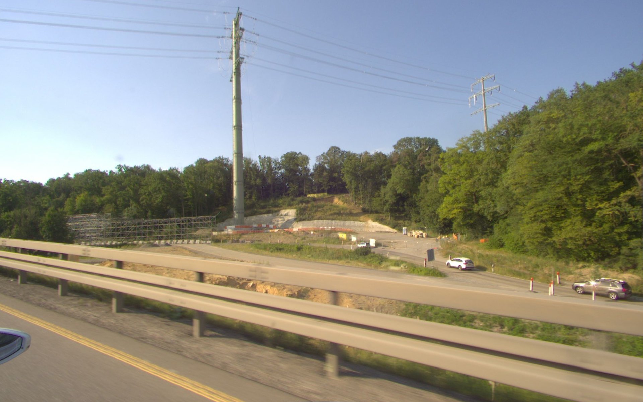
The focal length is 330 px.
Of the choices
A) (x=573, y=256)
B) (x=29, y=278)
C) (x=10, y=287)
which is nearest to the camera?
(x=10, y=287)

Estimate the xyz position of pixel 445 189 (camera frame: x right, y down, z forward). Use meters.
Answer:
(29.11, -4.03, 77.44)

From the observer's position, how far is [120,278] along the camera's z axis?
122ft

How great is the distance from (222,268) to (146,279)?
9884 millimetres

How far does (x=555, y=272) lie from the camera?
42690 millimetres

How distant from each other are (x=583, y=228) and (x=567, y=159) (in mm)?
8897

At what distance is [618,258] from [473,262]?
1568cm

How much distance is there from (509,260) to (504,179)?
12646mm

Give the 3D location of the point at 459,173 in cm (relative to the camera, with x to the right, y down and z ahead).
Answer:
(3175, -752, 7596)

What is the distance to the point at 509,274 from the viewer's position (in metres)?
43.5

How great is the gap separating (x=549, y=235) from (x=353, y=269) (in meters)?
28.4

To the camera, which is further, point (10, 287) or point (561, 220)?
point (561, 220)

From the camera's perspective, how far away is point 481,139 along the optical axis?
7333cm

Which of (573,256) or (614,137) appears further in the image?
(573,256)

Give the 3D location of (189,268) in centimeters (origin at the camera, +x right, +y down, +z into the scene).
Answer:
(-1921, 854, 4752)

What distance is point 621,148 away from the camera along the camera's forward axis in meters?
34.8

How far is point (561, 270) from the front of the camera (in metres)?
42.9

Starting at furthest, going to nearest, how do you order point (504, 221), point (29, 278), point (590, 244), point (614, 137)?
1. point (504, 221)
2. point (590, 244)
3. point (614, 137)
4. point (29, 278)

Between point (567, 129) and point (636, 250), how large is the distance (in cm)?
1549

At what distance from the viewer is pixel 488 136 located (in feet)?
218

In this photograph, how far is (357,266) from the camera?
53.6 meters

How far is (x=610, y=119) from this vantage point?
1694 inches

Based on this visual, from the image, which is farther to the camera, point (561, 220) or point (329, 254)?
point (329, 254)
